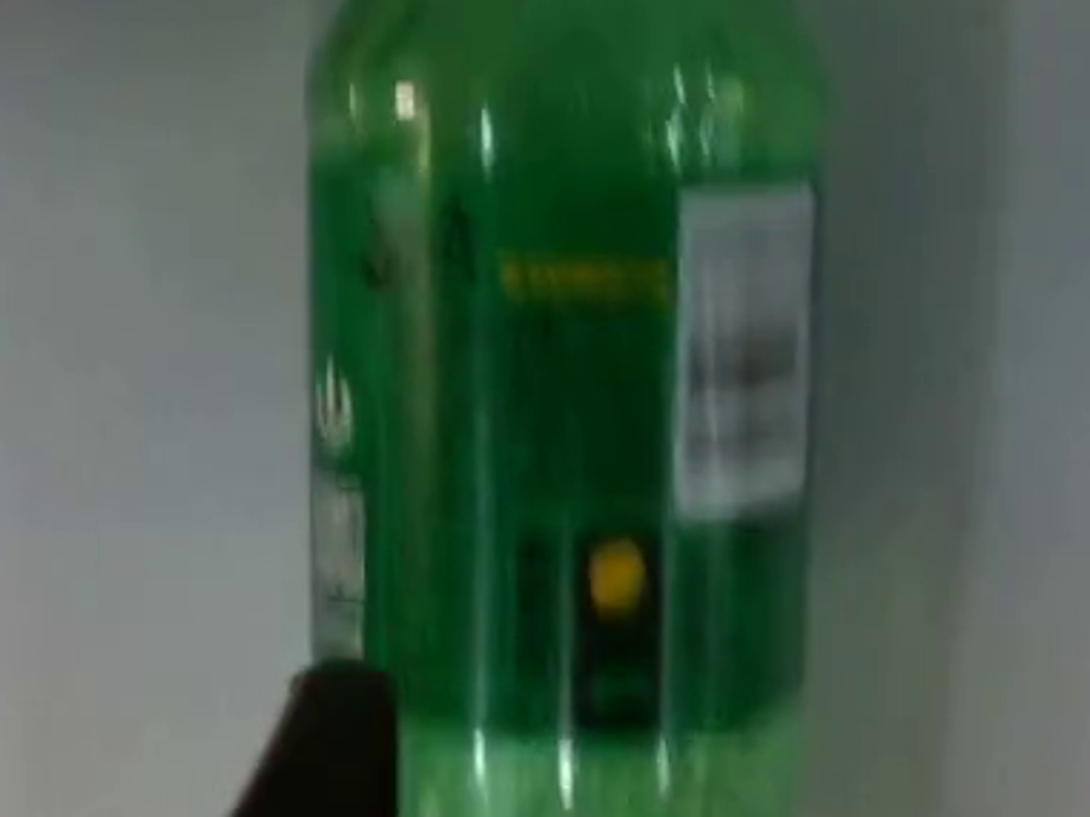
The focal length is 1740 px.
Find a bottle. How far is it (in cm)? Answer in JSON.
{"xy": [566, 93], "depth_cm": 18.9}
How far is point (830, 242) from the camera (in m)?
0.248
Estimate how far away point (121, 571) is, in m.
0.260
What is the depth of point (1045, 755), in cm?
25.6
